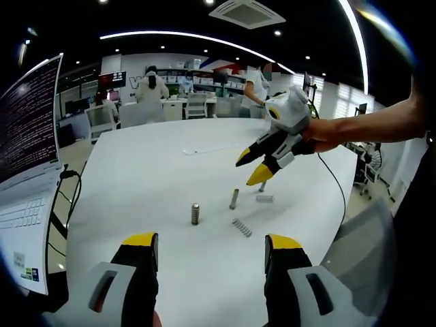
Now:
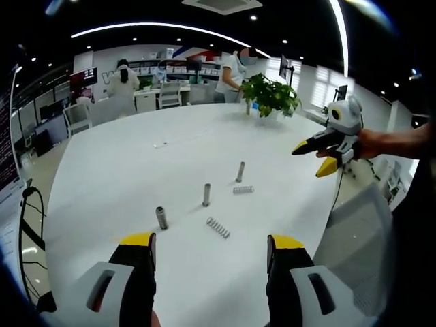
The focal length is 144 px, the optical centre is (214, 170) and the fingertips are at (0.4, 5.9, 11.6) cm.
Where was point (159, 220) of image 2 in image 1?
[193, 216]
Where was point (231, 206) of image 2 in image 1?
[254, 211]
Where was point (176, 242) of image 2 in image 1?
[204, 237]
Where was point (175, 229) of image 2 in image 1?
[204, 225]
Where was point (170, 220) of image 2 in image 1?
[201, 217]
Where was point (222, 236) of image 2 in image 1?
[244, 235]
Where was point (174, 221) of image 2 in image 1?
[204, 218]
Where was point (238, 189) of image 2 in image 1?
[260, 197]
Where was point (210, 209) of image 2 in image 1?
[235, 211]
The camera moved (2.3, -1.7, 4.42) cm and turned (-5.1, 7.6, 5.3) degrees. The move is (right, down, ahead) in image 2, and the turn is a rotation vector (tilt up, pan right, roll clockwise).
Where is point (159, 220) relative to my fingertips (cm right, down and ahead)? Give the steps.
In image 1: (193, 216)
Lens distortion: too large to triangulate
Depth by eye ≈ 22.8 cm
Right of the camera ≈ -9.5 cm
Down from the camera ≈ 8.8 cm
Offset = (right, down, depth) − fingertips = (-9.5, 8.8, 22.8) − (0.4, 5.9, 11.6) = (-9.9, 2.9, 11.2) cm
If I closed now, would that point be between the fingertips? no
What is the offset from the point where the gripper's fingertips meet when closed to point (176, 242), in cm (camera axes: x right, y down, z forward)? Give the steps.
In image 1: (204, 237)
Lens distortion: too large to triangulate
Depth by eye ≈ 23.1 cm
Right of the camera ≈ -6.8 cm
Down from the camera ≈ 13.0 cm
Offset = (right, down, depth) − fingertips = (-6.8, 13.0, 23.1) − (0.4, 5.9, 11.6) = (-7.2, 7.1, 11.5) cm
If I closed now, would that point be between the fingertips? no
